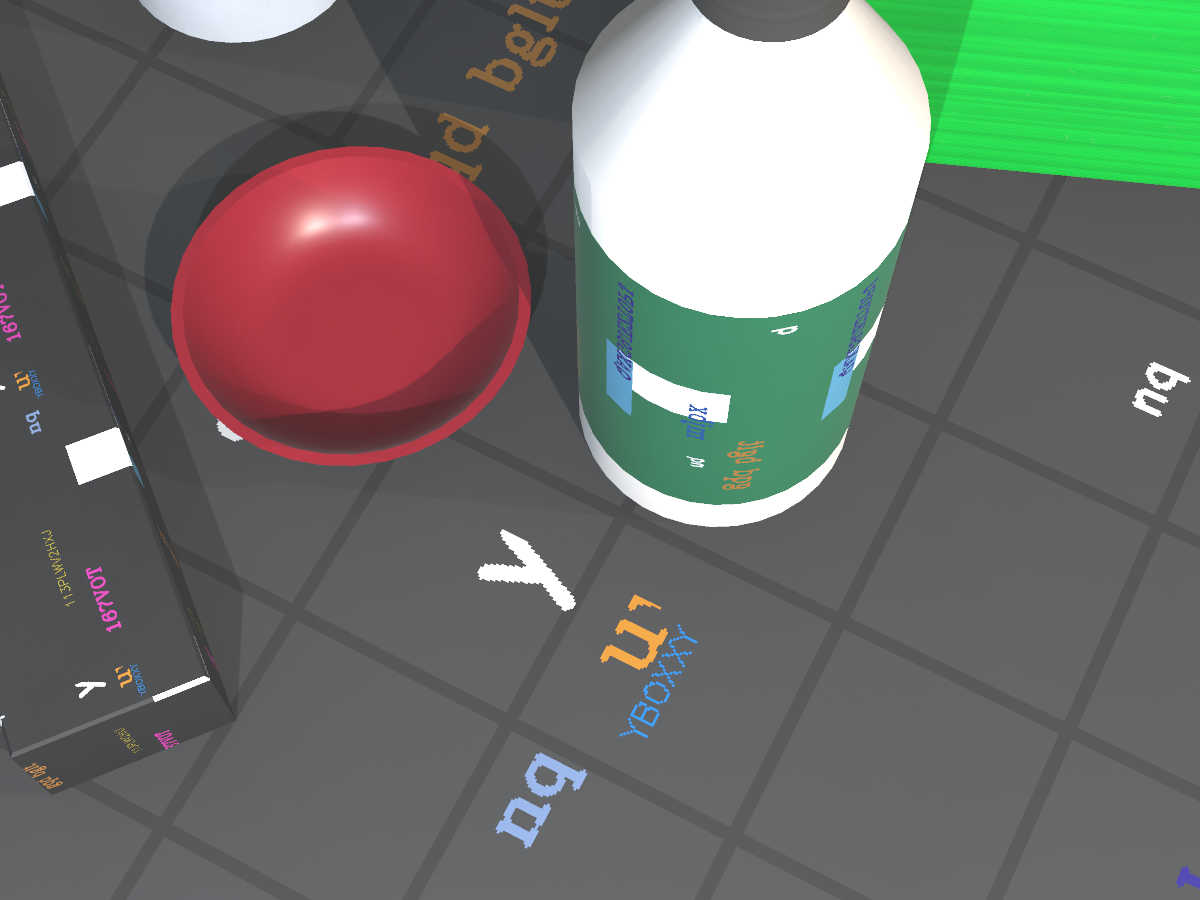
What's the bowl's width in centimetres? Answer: Around 8.9 cm
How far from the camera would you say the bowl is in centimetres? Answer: Around 50.5 cm
